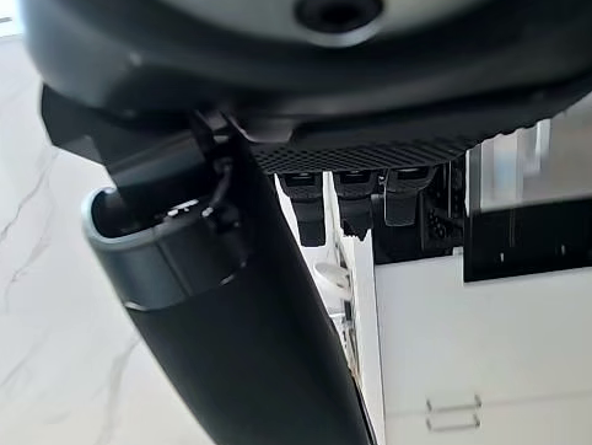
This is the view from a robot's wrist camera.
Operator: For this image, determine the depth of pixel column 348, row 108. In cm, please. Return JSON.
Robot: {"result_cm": 6.1}
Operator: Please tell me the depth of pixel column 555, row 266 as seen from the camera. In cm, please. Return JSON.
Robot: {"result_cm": 59.6}
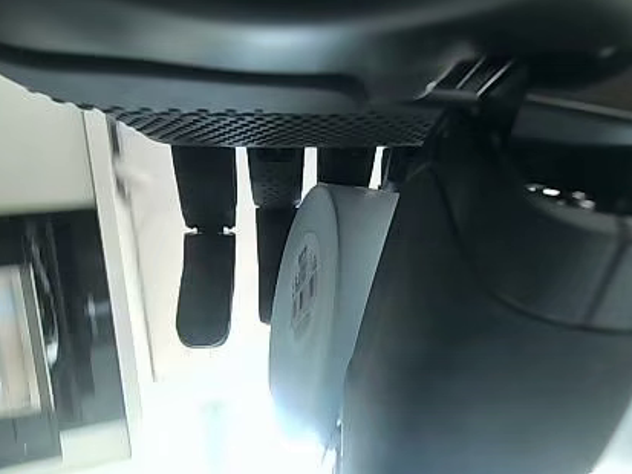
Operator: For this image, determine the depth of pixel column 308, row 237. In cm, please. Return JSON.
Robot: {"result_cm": 11.5}
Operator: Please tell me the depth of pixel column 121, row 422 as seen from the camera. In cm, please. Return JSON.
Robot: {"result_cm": 119.2}
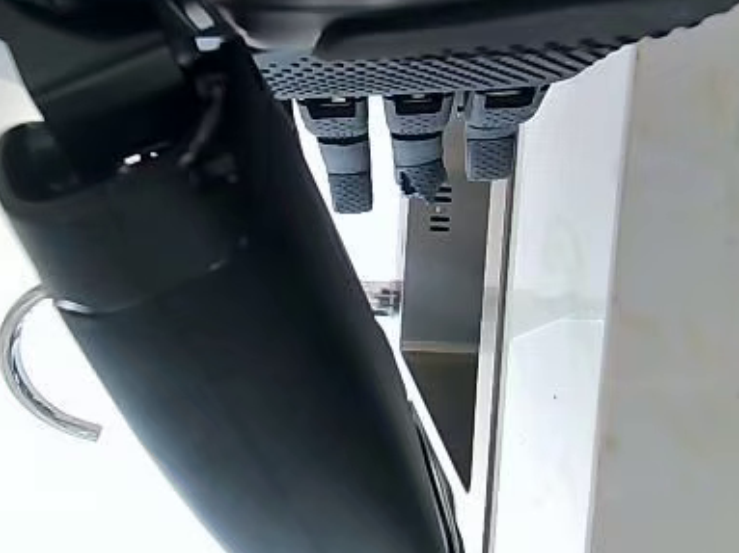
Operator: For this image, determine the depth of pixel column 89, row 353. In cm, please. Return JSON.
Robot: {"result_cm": 6.3}
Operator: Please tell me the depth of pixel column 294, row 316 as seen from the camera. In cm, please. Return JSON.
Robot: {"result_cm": 6.4}
